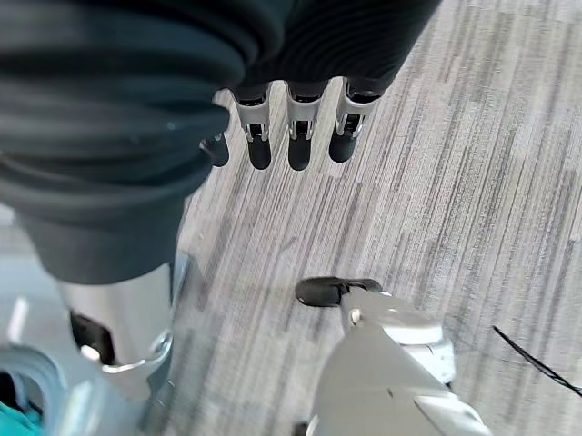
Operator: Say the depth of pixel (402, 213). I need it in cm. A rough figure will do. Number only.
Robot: 61
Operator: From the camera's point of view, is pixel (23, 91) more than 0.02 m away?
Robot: Yes.
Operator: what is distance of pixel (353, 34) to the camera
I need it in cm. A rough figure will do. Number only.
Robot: 7
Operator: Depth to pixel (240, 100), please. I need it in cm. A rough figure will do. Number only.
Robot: 13
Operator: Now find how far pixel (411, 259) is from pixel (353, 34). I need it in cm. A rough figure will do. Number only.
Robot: 61
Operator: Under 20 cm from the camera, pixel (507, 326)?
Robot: No.
